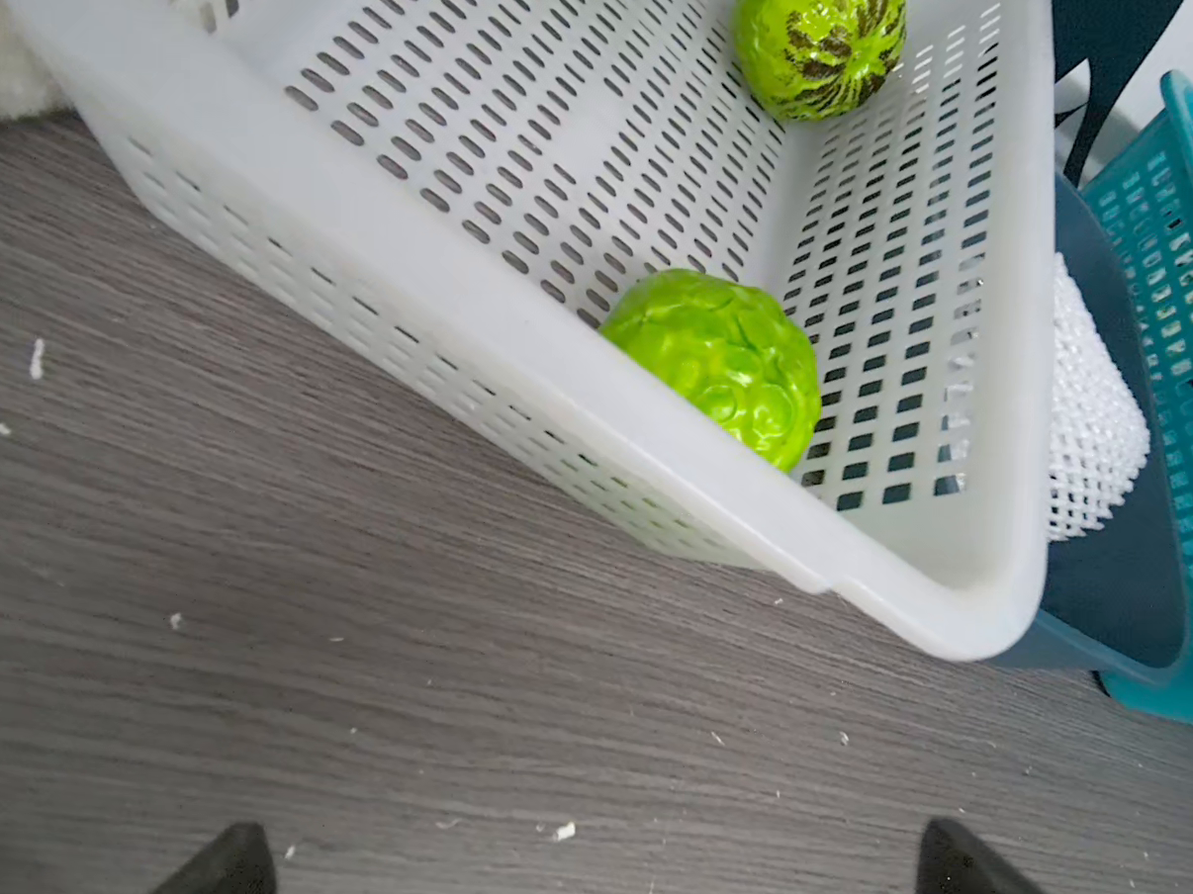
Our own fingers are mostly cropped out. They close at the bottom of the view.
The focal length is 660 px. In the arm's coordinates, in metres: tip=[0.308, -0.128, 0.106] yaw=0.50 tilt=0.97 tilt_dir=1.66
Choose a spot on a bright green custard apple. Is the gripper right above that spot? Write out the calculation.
Bright green custard apple: at (712, 332)
Spot straight below the gripper: (401, 826)
Offset right in the image ~ 0.052 m
Offset up in the image ~ 0.113 m
Image right, in the arm's axes = (cos(yaw), sin(yaw)) = (cos(0.50), sin(0.50)) = (0.878, 0.479)
Image up, in the arm's axes = (-sin(yaw), cos(yaw)) = (-0.479, 0.878)
Move = offset right * image right + offset up * image up = 0.052 * (0.878, 0.479) + 0.113 * (-0.479, 0.878) = (-0.008, 0.124) m
New position = tip + move = (0.308, -0.128) + (-0.008, 0.124) = (0.300, -0.004) m
Distance to move = sqrt((-0.008)**2 + 0.124**2) = 0.124 m
Lined up (within 0.02 m)? 0.124 >= 0.02, so no
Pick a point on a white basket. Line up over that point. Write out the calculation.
White basket: at (441, 123)
Spot straight below the gripper: (401, 826)
Offset right in the image ~ -0.010 m, after correcting for the viewing angle (in raw pixels, the point is right of the landing spot)
Offset up in the image ~ 0.212 m
Image right, in the arm's axes = (cos(yaw), sin(yaw)) = (cos(0.50), sin(0.50)) = (0.878, 0.479)
Image up, in the arm's axes = (-sin(yaw), cos(yaw)) = (-0.479, 0.878)
Move = offset right * image right + offset up * image up = -0.010 * (0.878, 0.479) + 0.212 * (-0.479, 0.878) = (-0.110, 0.181) m
New position = tip + move = (0.308, -0.128) + (-0.110, 0.181) = (0.198, 0.053) m
Distance to move = sqrt((-0.110)**2 + 0.181**2) = 0.212 m
Lined up already (within 0.02 m)? 0.212 >= 0.02, so no
